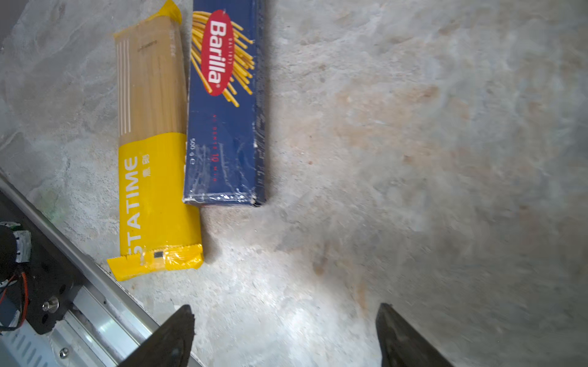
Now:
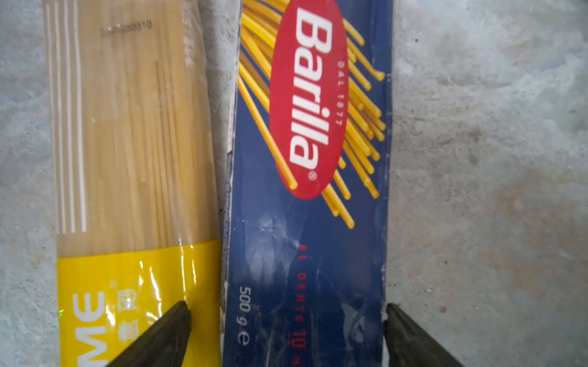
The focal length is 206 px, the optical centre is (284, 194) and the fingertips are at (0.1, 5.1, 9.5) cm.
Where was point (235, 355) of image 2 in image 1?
[189, 169]
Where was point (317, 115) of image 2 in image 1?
[220, 61]
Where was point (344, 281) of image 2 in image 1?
[234, 129]
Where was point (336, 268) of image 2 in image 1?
[230, 124]
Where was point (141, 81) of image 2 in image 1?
[152, 65]
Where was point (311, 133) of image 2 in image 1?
[217, 69]
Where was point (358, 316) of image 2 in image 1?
[242, 144]
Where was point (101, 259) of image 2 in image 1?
[136, 142]
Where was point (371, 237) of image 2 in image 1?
[248, 110]
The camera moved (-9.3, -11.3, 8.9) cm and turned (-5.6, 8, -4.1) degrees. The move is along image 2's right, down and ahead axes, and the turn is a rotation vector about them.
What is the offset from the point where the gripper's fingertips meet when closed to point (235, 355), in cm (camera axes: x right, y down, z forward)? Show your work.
Match in image 1: (189, 169)
Lens distortion: small
Corrected for the turn = (189, 169) rotated by (5.6, -8, 4.1) degrees = (152, 137)
Parallax in y = 137 − 355 = -218 px
Pixels from centre = 137 − 194 = -57 px
Depth = (focal length × move down − pixels from centre × move ahead) ÷ parallax = (206 × (-11.3) − (-57) × 8.9) ÷ (-218) = (-2327.8 − (-507.3)) ÷ (-218) = -1820.5 ÷ (-218) = 8.4 cm
Right of the camera ≈ -2.0 cm
Down from the camera ≈ 6.1 cm
Offset = (right, down, depth) − fingertips = (-2.0, 6.1, 8.4) − (0.1, 5.1, 9.5) = (-2.1, 1.0, -1.1) cm
Between the fingers? maybe
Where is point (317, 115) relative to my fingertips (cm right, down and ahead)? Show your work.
Match in image 1: (220, 61)
Lens distortion: small
Corrected for the turn = (220, 61) rotated by (5.6, -8, 4.1) degrees = (192, 16)
Parallax in x = 192 − 317 = -125 px
Pixels from centre = 192 − 284 = -92 px
Depth = (focal length × move right − pixels from centre × move ahead) ÷ parallax = (206 × (-9.3) − (-92) × 8.9) ÷ (-125) = (-1915.8 − (-818.8)) ÷ (-125) = -1097 ÷ (-125) = 8.8 cm
Right of the camera ≈ 1.4 cm
Down from the camera ≈ -3.1 cm
Offset = (right, down, depth) − fingertips = (1.4, -3.1, 8.8) − (0.1, 5.1, 9.5) = (1.3, -8.2, -0.7) cm
Between the fingers? no
